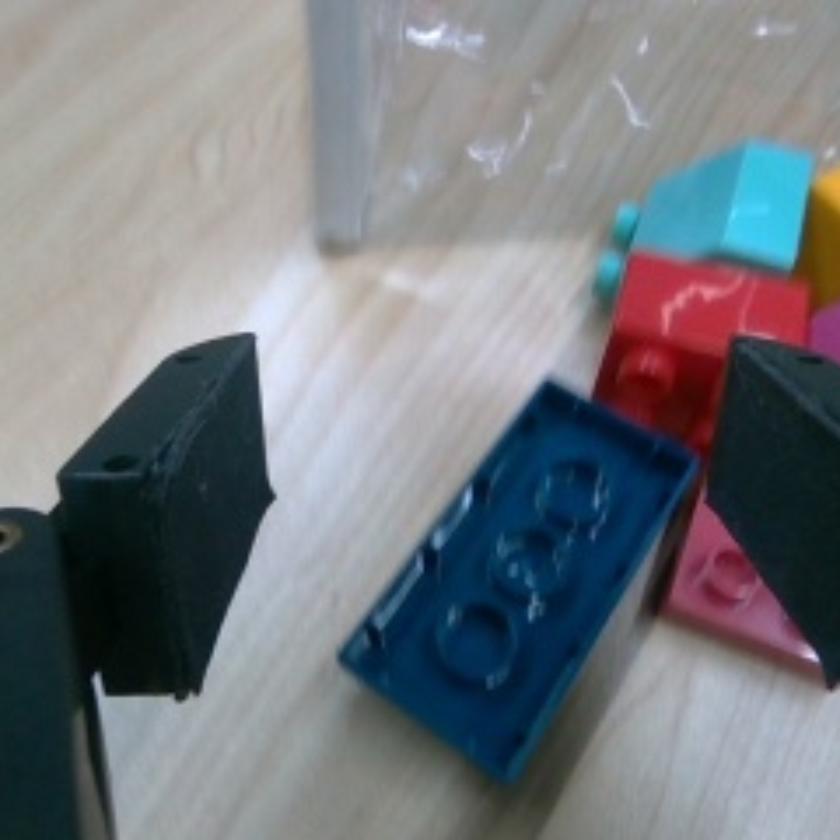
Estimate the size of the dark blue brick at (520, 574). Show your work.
Real size ≈ 6.2 cm
Edges: (422, 722), (622, 422)
Apparent size = √((622 - 422)² + (722 - 422)²) = 361 px
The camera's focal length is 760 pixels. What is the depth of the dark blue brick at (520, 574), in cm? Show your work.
Depth = focal length · real size / apparent size = 760 · 6.2 / 361 = 13.1 cm
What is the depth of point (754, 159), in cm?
14.8
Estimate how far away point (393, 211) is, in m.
0.18
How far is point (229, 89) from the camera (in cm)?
21.1
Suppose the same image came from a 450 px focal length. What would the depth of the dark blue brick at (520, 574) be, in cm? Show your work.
Depth = focal length · real size / apparent size = 450 · 6.2 / 361 = 7.7 cm
